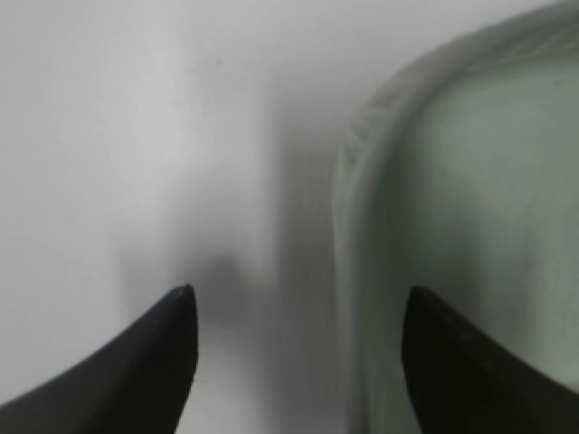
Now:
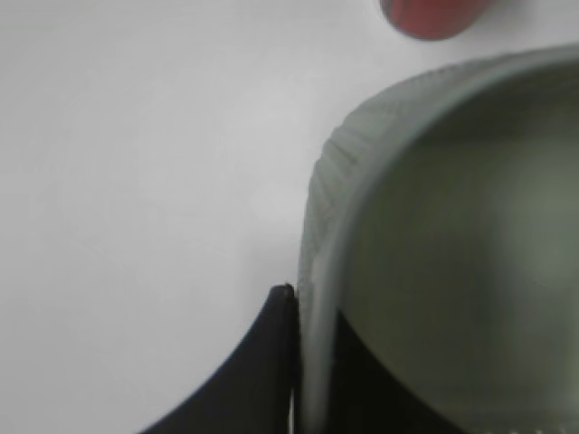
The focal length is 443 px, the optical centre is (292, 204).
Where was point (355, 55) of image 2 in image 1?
out of view
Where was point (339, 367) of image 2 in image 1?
on the gripper
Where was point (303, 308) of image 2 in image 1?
on the gripper
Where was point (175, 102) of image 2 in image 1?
out of view
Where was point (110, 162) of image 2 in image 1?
out of view
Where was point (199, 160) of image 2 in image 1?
out of view
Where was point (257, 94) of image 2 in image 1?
out of view
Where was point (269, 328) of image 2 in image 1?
on the gripper
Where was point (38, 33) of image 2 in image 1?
out of view
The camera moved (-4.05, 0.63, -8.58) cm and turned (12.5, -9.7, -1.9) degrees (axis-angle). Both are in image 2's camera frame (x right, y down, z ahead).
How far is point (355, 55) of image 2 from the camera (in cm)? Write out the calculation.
Same point in image 1: out of view, so can't triangulate
Depth ≈ 23.2 cm
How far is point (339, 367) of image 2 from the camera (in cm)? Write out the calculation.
Same point in image 1: it moves with the camera, so can't triangulate
Depth ≈ 8.0 cm
